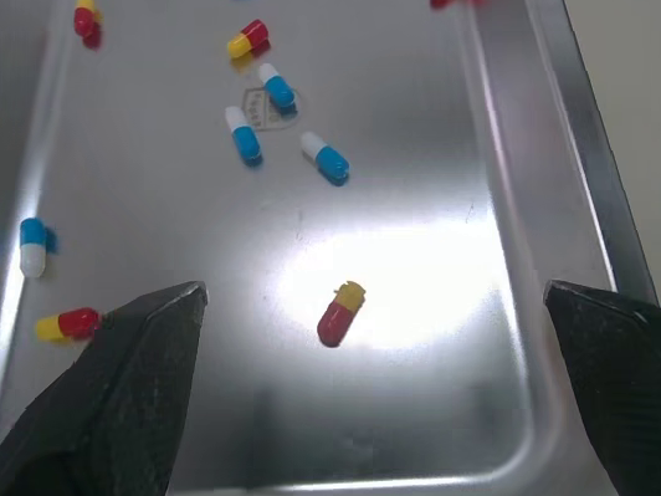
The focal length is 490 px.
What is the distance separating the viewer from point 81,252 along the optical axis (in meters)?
0.167

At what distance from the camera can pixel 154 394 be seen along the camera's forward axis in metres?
0.072

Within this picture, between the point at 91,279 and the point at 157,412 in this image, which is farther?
the point at 91,279

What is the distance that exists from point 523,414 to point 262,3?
0.599ft

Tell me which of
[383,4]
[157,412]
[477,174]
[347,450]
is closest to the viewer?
[157,412]

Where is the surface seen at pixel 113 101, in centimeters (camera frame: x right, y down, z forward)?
(-8.5, -5.7, 19.1)

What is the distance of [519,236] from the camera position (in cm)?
15.1

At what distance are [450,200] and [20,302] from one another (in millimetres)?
146

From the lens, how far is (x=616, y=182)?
0.437ft

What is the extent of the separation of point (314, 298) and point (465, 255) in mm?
49

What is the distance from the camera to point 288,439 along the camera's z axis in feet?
0.449

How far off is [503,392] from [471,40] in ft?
0.417

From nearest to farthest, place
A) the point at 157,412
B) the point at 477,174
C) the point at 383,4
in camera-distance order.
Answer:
the point at 157,412
the point at 477,174
the point at 383,4

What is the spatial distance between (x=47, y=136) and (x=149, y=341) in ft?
0.495

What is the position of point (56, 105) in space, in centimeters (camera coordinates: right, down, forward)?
(-10.8, -5.6, 19.1)

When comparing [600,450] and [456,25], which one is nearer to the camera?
[600,450]

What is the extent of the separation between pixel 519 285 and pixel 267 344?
0.256ft

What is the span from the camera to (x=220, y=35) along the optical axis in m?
0.199

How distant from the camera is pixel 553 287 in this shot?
100mm

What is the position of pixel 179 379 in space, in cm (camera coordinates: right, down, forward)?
(-2.6, 2.3, 8.4)

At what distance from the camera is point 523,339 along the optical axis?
0.460ft

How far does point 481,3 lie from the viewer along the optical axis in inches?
7.17

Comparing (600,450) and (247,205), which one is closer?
(600,450)
